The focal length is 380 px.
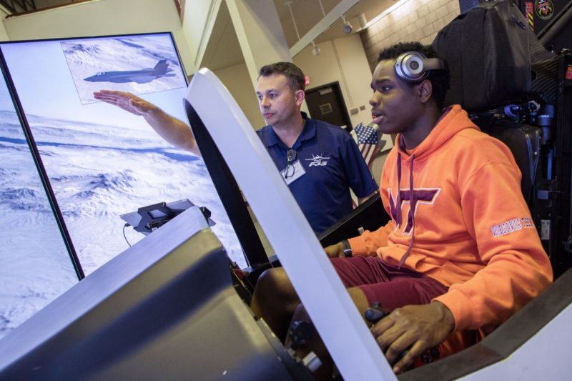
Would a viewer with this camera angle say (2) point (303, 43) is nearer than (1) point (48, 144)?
No

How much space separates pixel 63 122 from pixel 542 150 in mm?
2466

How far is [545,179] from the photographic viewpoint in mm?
1082

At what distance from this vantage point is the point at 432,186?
100 cm

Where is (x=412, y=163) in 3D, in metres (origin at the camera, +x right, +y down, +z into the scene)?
(0.37, -0.08, 1.11)

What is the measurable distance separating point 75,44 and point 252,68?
1.51 metres

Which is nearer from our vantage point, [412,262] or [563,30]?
[412,262]

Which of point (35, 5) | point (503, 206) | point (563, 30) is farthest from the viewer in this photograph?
point (35, 5)

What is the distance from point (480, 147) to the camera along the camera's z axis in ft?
3.02

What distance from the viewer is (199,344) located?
507mm

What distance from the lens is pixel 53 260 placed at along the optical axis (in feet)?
7.34

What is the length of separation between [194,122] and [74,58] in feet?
7.09

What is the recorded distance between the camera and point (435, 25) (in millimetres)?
6848

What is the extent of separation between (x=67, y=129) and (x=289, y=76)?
57.4 inches

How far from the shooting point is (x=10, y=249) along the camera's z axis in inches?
82.6

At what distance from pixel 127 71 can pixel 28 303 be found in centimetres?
157

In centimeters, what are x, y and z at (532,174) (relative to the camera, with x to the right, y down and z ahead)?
(68, -5, 104)

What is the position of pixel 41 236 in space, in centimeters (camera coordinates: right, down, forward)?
(-142, 27, 220)

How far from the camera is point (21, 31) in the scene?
5.04 meters

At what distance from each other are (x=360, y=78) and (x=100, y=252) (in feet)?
26.4

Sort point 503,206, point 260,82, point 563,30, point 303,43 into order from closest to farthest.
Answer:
point 503,206 → point 563,30 → point 260,82 → point 303,43

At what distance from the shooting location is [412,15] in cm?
732
